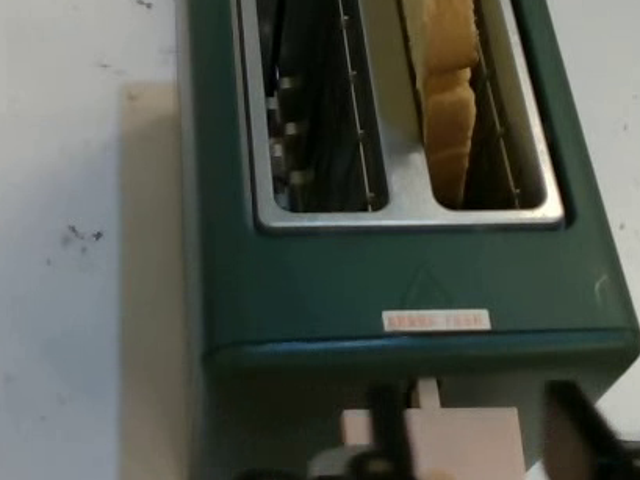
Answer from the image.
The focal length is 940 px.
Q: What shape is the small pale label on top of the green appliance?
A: It is a long, thin rectangle.
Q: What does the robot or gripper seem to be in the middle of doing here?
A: Making toast
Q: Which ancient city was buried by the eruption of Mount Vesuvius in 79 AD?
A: Pompeii
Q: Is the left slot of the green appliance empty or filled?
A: The left slot looks empty.
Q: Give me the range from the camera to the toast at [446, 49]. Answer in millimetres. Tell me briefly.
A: Roughly 268 mm.
